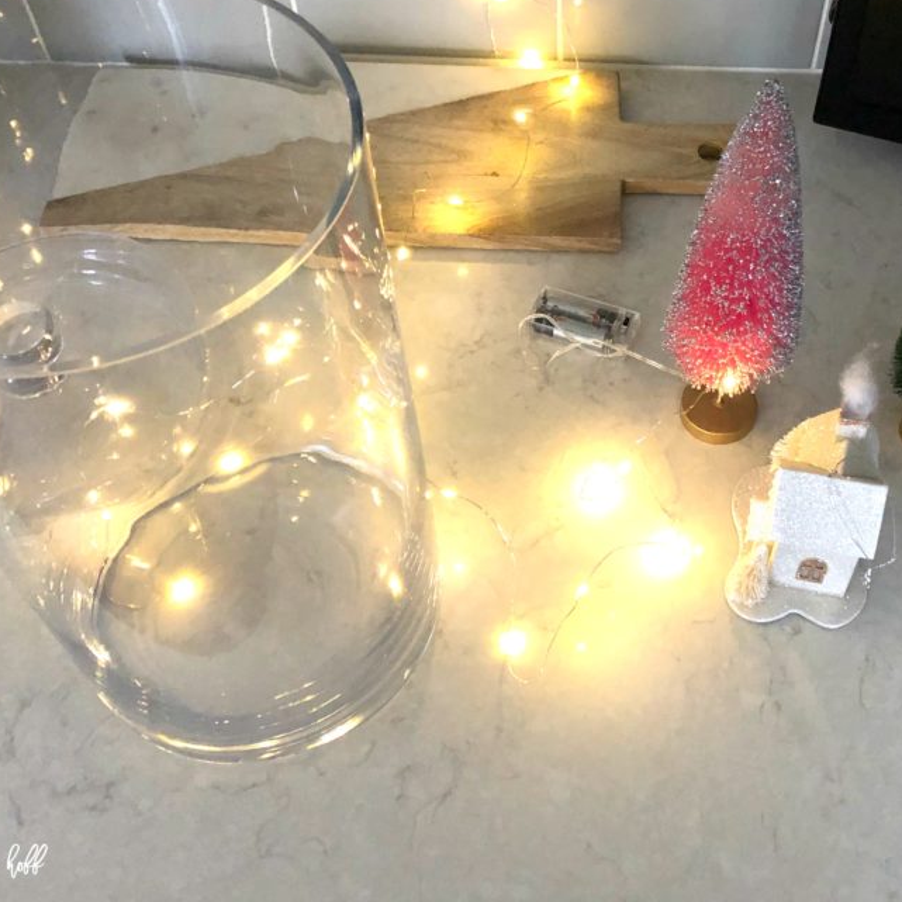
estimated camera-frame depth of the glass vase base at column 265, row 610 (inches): 37.1
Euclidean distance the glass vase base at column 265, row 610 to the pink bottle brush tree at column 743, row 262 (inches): 12.2
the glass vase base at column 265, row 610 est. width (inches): 7.5
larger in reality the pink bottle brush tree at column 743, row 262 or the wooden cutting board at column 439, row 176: wooden cutting board
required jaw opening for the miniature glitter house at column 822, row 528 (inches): 2.4
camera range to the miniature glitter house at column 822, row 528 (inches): 35.9
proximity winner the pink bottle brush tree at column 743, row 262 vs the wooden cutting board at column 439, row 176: pink bottle brush tree
